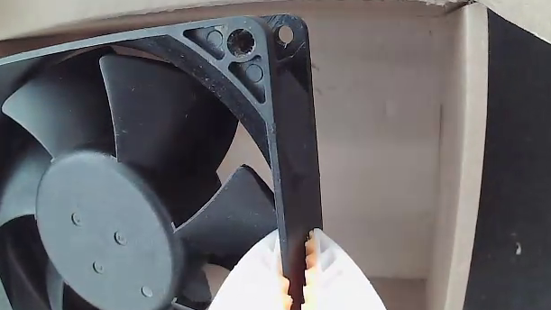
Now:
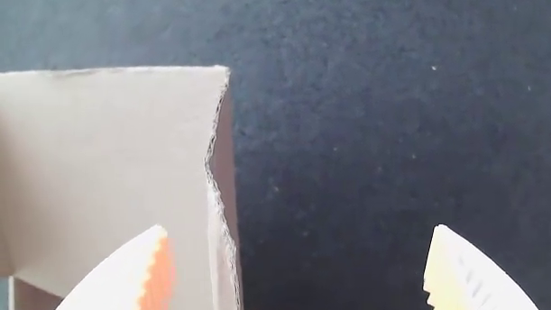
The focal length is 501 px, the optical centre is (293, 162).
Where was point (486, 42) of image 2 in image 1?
out of view
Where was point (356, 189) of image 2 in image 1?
out of view
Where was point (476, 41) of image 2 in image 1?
out of view
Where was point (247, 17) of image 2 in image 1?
out of view
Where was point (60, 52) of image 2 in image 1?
out of view
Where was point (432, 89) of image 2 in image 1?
out of view
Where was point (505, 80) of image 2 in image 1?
out of view
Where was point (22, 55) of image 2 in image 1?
out of view
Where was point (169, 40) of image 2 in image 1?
out of view
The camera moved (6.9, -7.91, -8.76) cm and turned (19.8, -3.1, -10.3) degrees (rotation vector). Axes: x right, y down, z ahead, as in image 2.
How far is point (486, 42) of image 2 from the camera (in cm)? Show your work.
Match in image 1: out of view, so can't triangulate
Estimated depth ≈ 27.7 cm
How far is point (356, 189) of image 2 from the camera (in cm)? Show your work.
Match in image 1: out of view, so can't triangulate
Estimated depth ≈ 29.0 cm
